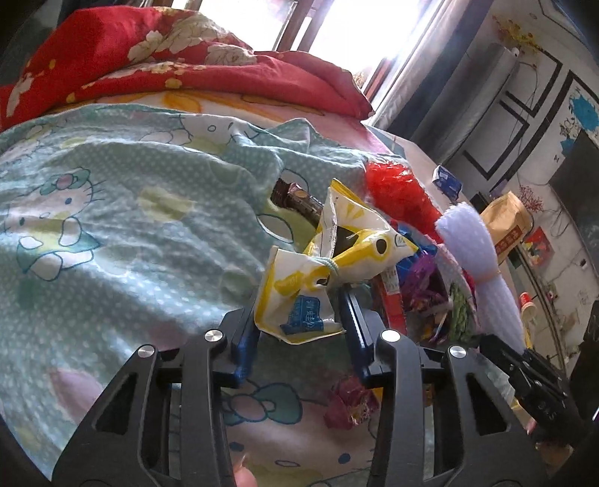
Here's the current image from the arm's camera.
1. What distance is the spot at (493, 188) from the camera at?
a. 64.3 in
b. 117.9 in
a
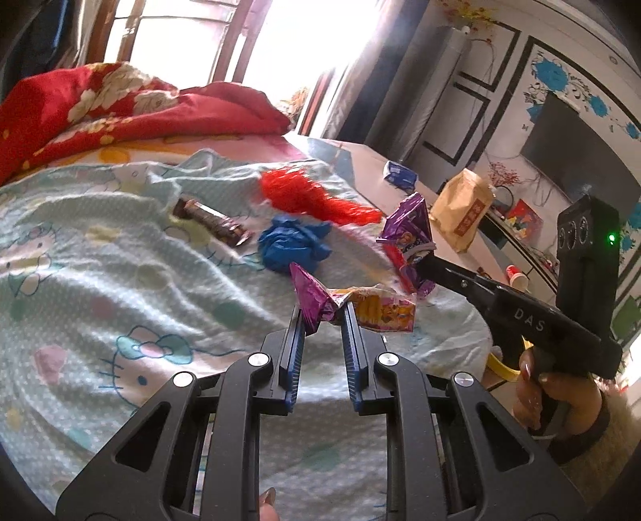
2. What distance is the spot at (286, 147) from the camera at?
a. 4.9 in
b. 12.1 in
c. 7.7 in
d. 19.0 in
d
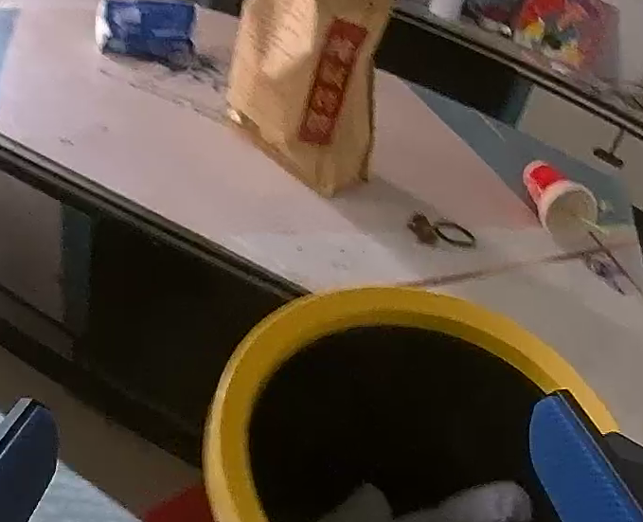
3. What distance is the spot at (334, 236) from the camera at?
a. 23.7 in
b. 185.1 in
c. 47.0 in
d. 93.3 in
a
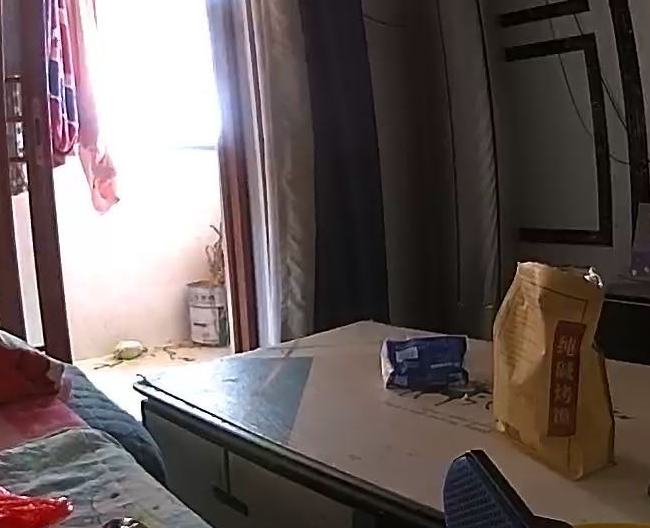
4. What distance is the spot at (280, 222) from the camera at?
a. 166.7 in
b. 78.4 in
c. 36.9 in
b
